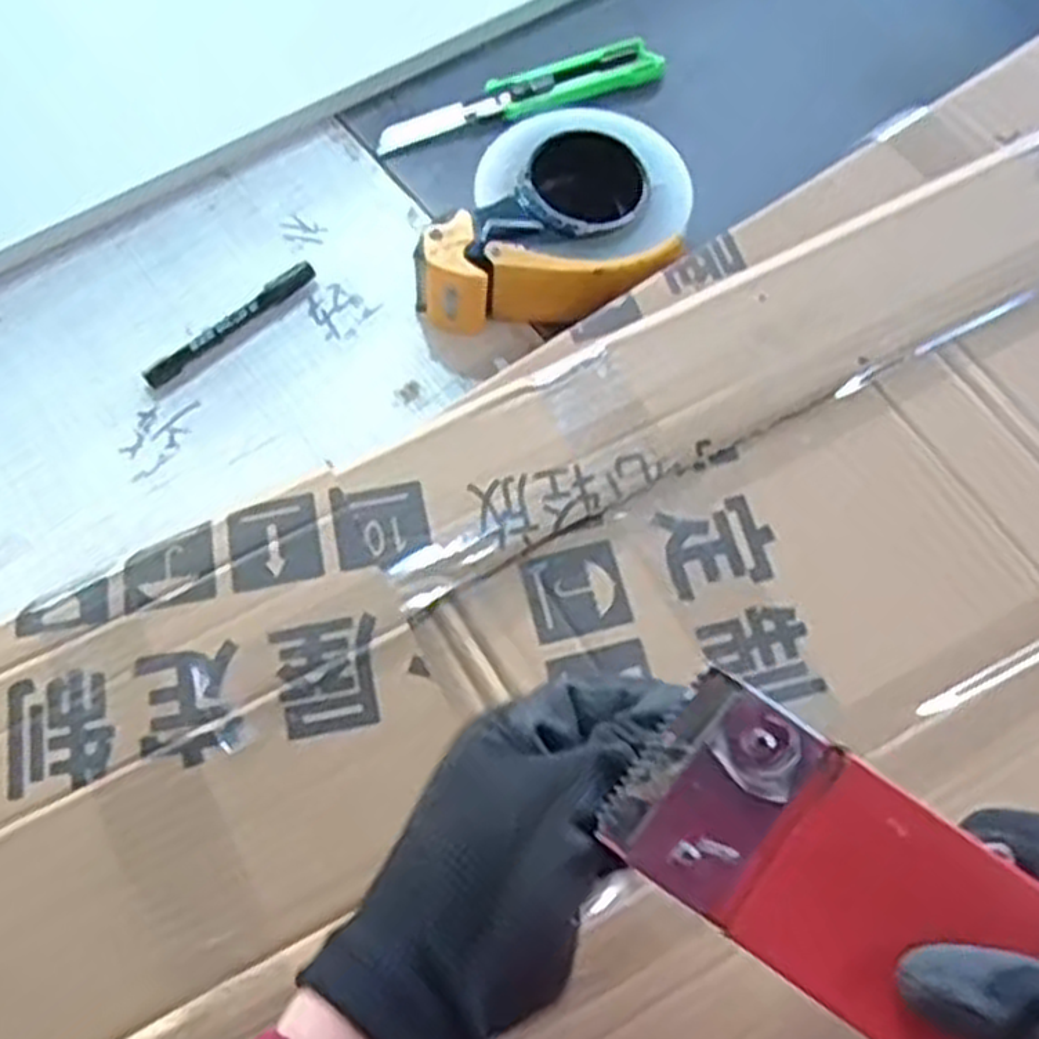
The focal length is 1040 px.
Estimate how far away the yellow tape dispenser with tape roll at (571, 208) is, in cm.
66.7
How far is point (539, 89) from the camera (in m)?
0.727
